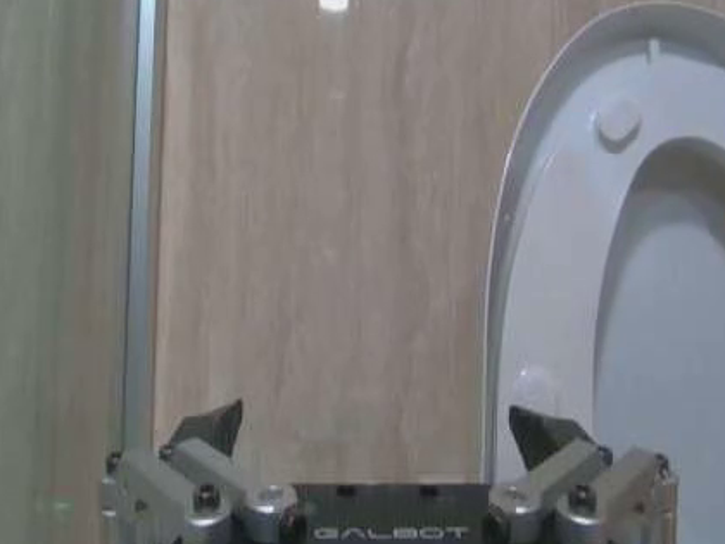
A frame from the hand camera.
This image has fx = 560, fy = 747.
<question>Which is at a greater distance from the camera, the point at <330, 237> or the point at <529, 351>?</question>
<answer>the point at <330, 237></answer>
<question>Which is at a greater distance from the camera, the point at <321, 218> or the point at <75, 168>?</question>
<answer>the point at <321, 218></answer>
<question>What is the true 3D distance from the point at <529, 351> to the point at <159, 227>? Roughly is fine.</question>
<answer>about 54 cm</answer>
